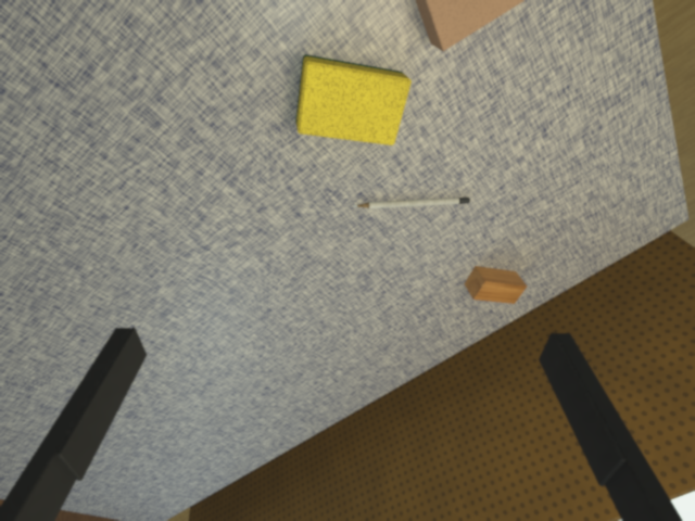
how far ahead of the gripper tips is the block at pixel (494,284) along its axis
309 millimetres

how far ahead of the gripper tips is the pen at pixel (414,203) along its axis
309 millimetres

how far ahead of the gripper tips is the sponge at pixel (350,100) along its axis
272 millimetres

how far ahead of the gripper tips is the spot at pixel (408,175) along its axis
313 millimetres

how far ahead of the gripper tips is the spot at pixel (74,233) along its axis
257 millimetres

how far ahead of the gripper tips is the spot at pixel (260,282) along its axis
289 millimetres

